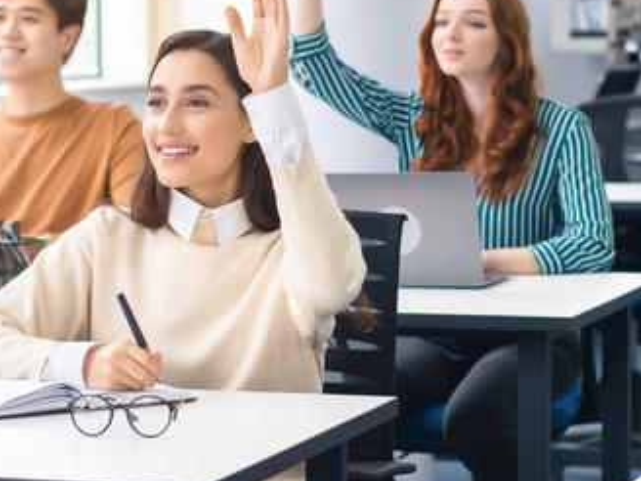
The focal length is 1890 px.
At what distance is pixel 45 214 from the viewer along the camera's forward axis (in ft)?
14.0

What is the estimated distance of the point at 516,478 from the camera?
3.52m

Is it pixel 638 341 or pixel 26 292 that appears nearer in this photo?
pixel 26 292

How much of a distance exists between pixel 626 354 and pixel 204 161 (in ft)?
4.03

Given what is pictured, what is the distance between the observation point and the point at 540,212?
4043mm

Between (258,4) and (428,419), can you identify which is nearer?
(258,4)

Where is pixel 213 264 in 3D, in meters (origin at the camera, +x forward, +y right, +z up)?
(2.69, -0.15, -0.03)

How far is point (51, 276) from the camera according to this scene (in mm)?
2739

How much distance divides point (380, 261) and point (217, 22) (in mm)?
3956

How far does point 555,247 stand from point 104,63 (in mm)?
3117

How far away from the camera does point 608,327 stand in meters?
3.57

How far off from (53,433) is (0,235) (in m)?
1.59

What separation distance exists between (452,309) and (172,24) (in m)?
3.49

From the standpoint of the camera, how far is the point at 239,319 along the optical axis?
2663mm

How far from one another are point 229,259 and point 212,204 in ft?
0.31

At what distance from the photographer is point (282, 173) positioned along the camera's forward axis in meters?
2.54

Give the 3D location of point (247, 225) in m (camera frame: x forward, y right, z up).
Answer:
(2.72, -0.11, 0.02)

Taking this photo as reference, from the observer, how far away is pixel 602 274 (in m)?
3.85

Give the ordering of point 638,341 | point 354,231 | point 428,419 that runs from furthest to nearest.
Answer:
1. point 638,341
2. point 428,419
3. point 354,231

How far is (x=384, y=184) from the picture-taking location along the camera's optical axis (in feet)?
11.4

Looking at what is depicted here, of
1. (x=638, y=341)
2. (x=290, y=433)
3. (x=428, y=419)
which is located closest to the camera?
(x=290, y=433)

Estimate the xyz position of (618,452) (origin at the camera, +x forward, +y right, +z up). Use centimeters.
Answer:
(358, 57, -40)
